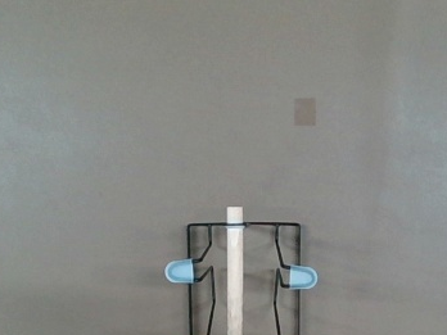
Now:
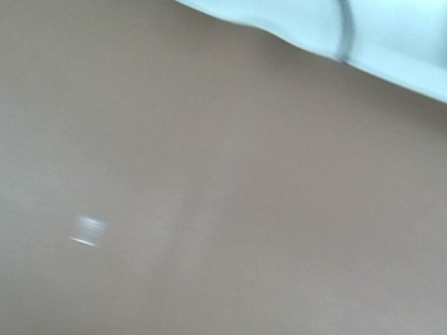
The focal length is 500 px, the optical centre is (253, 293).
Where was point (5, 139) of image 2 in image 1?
[190, 43]
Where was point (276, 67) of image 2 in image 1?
out of view
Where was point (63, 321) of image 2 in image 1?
[307, 206]
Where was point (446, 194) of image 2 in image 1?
out of view
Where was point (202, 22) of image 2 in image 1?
out of view
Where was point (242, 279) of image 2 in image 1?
out of view
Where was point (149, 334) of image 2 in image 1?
[392, 193]
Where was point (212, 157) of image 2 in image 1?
out of view
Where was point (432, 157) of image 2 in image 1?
out of view
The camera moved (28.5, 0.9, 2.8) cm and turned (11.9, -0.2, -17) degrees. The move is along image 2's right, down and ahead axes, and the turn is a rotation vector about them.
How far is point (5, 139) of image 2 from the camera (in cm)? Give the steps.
In image 1: (190, 43)
Lens distortion: small
Corrected for the turn = (190, 43) rotated by (-11.9, 0.2, 17) degrees = (252, 154)
Parallax in x = 252 − 5 = 247 px
Pixels from centre = 252 − 253 = -1 px
Depth = (focal length × move right − pixels from centre × move ahead) / parallax = (500 × 28.5 − (-1) × 2.8) / 247 = (14250 − (-2.8)) / 247 = 14252.8 / 247 = 57.7 cm
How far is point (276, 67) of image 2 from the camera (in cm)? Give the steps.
In image 1: out of view, so can't triangulate
Estimated depth ≈ 56.5 cm
